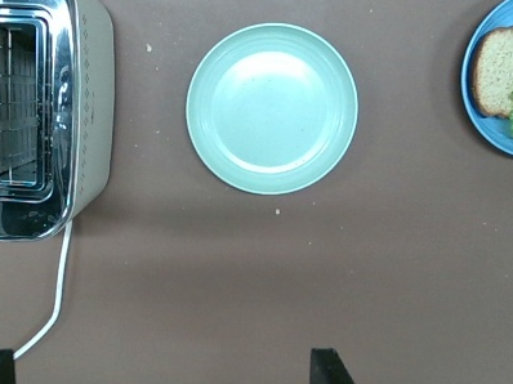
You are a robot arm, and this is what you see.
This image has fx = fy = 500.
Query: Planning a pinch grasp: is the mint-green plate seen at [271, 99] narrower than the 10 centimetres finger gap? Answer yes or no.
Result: no
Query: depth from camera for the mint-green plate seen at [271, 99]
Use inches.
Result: 23.4 inches or so.
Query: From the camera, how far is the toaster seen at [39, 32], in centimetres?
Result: That's 41.7 centimetres.
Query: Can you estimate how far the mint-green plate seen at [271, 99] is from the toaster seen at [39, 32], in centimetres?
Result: approx 28.6 centimetres
